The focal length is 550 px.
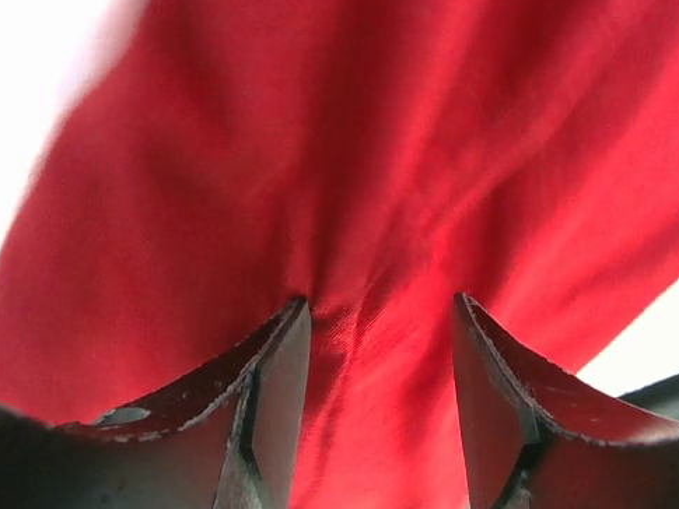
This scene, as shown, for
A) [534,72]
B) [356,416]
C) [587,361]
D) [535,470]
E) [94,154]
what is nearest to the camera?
[535,470]

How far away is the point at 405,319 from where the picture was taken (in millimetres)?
170

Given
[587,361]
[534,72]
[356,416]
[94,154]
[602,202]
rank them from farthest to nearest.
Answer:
[587,361] → [356,416] → [602,202] → [534,72] → [94,154]

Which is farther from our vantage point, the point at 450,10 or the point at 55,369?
the point at 55,369

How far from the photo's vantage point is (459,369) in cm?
12.9

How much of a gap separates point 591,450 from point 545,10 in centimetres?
11.6

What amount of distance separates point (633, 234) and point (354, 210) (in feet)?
0.356

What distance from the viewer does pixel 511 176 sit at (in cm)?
15.4

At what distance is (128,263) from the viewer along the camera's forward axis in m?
0.132

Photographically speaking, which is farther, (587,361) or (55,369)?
(587,361)

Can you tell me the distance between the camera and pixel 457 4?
0.117 meters

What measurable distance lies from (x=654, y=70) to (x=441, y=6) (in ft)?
0.243

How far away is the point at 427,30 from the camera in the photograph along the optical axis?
0.117m

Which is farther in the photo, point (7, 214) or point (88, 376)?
point (88, 376)

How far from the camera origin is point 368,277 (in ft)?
0.504

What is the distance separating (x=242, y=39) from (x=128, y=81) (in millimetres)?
23

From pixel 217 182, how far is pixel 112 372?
0.060 metres

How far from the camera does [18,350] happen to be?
0.134 m

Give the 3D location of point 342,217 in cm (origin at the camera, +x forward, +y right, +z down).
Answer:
(14.1, 0.1, -0.9)

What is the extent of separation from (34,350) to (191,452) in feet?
0.300

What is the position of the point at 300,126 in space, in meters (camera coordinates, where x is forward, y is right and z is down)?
(0.125, -0.009, -0.029)

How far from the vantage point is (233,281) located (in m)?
0.145

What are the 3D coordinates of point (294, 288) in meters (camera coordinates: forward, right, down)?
(0.151, -0.012, 0.009)
